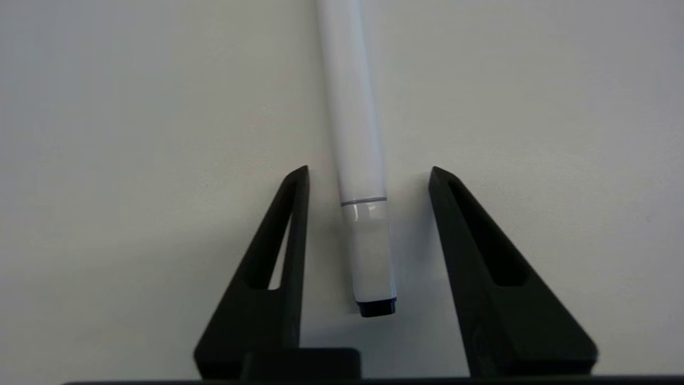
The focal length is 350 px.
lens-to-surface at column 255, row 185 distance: 14 centimetres
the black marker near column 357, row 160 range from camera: 12 centimetres
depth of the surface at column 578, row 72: 14 centimetres
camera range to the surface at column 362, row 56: 13 centimetres
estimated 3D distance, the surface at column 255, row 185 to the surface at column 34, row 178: 9 centimetres
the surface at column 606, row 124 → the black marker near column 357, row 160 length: 11 centimetres
